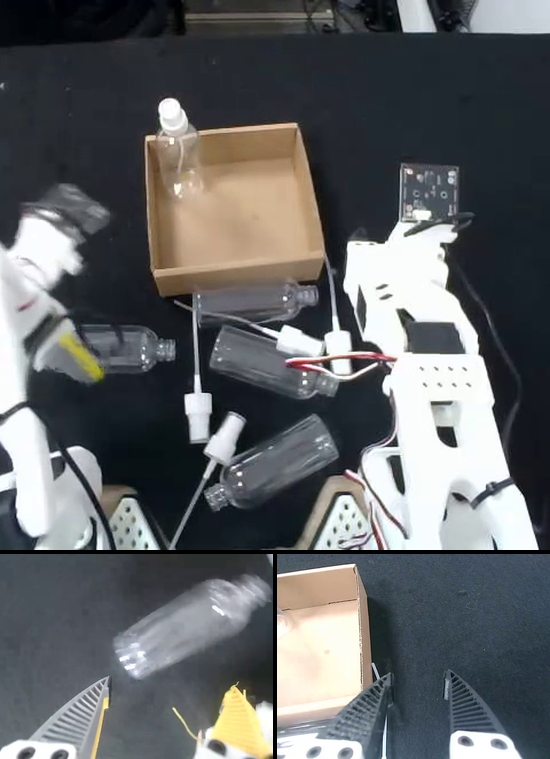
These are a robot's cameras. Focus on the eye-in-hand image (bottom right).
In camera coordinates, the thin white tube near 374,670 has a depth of twenty centimetres.
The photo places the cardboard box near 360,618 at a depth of eighteen centimetres.
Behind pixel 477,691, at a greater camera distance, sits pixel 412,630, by three centimetres.
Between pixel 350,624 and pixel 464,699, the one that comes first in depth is pixel 464,699.
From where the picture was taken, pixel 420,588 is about twenty-five centimetres away.
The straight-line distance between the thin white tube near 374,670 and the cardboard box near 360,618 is six centimetres.
